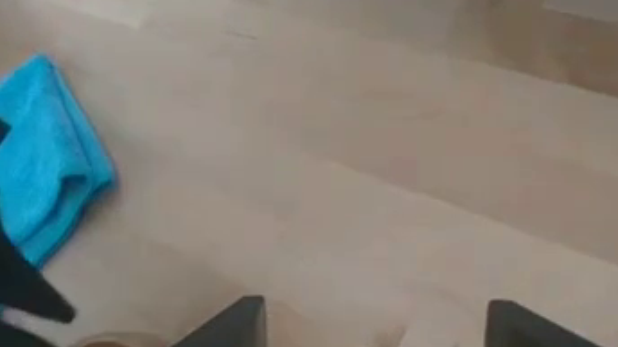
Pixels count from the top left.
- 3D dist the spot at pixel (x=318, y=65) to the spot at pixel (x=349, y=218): 11.5cm
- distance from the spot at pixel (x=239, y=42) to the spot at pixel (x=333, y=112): 10.1cm
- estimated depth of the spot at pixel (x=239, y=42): 44.0cm
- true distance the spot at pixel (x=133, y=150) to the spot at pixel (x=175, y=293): 11.9cm
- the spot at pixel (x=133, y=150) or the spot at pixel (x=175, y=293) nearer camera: the spot at pixel (x=175, y=293)
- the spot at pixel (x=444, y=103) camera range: 36.3cm
